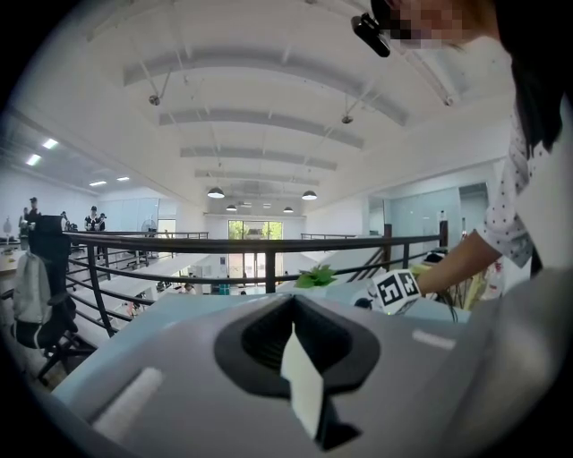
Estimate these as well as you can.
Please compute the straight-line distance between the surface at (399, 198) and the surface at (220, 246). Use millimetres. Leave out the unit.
5771

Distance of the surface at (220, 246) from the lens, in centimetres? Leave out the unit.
67.7

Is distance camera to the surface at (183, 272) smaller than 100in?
no

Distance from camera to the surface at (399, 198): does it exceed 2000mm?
yes

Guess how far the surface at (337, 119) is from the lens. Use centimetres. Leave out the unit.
270.0

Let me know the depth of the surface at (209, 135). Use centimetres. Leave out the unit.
309.0

